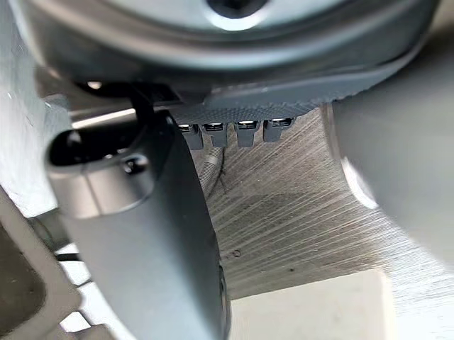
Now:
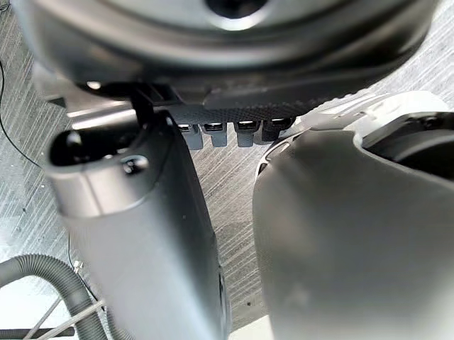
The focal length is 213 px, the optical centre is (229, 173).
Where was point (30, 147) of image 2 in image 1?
hidden
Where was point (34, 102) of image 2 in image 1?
hidden
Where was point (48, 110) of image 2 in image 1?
hidden
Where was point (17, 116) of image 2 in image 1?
hidden
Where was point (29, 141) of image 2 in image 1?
hidden
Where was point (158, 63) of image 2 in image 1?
on the gripper
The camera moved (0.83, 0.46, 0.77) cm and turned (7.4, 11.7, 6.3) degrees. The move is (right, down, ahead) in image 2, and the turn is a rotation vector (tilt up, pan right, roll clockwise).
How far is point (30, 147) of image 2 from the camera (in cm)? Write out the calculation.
Same point in image 1: hidden, so can't triangulate
Estimated depth ≈ 80.7 cm
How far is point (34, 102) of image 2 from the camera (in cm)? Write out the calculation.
Same point in image 1: hidden, so can't triangulate
Estimated depth ≈ 74.3 cm
